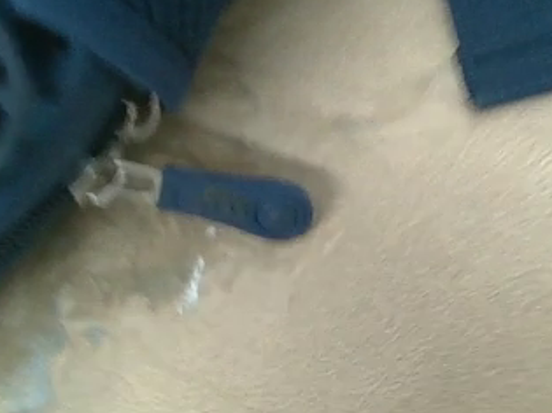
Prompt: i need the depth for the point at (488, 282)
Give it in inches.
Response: 5.0

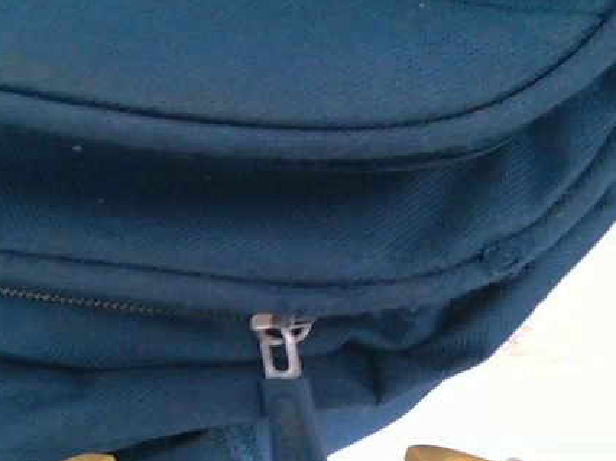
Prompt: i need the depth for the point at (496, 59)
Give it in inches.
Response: 3.4

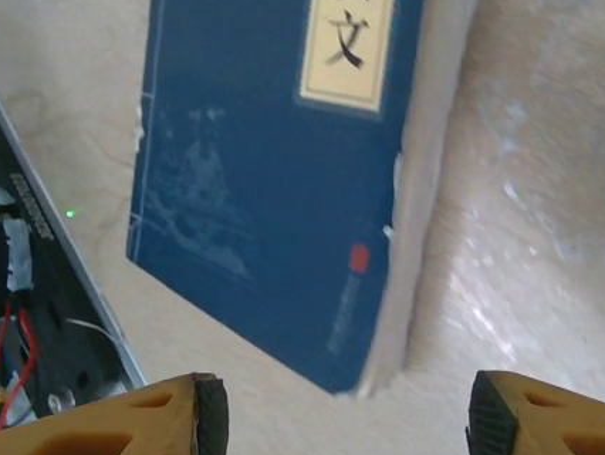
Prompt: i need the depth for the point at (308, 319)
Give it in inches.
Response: 6.5

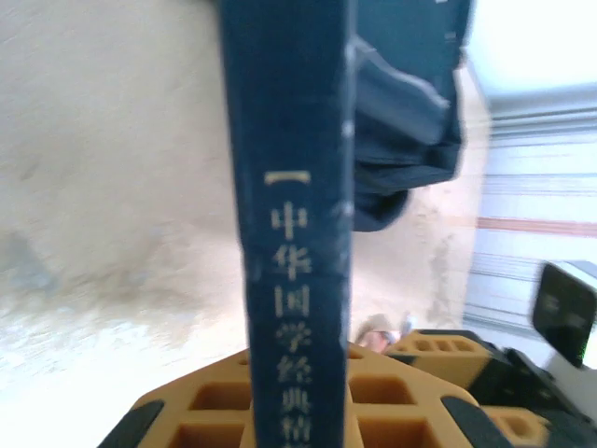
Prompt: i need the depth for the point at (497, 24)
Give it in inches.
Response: 26.3

